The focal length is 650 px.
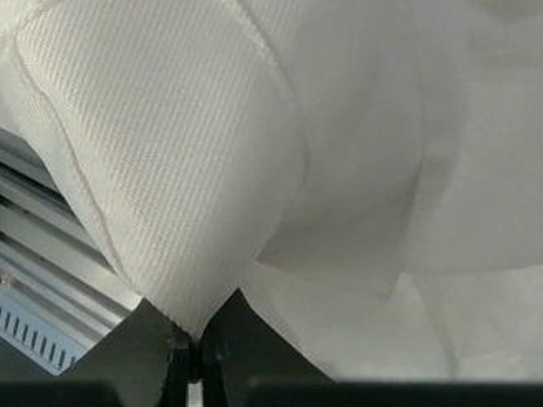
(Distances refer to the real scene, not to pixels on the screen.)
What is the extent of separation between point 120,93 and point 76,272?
41.6 centimetres

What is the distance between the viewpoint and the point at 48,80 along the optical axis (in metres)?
0.10

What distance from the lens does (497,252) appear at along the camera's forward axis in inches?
14.05

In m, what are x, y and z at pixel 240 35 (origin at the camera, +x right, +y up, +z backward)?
(-0.005, 0.029, -0.110)

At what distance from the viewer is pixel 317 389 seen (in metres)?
0.04

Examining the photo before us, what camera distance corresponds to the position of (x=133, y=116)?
10.2 cm

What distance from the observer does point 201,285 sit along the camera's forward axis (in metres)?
0.10

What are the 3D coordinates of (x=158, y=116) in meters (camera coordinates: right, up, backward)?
(-0.018, 0.014, -0.103)

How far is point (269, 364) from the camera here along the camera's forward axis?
8.5cm

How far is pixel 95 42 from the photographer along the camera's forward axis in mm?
100

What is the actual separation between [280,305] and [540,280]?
0.496ft

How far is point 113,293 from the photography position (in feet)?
1.57

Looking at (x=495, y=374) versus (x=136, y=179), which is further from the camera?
(x=495, y=374)

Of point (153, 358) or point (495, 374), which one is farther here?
point (495, 374)

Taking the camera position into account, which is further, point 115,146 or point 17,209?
point 17,209

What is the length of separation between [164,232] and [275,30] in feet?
0.13

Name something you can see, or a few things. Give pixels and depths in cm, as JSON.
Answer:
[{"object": "skirt", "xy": [197, 45], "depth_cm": 10.7}]

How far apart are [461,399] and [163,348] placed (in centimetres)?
6.1
